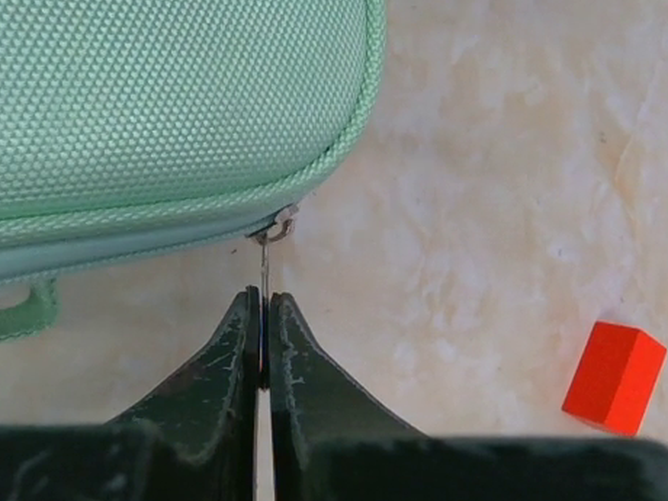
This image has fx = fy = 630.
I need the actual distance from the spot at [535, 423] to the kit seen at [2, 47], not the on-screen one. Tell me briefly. Roughly 293 mm in a straight line.
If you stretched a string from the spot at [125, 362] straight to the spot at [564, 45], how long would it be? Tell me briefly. Somewhere around 252 mm.
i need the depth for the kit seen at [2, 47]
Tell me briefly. Close to 99 mm.
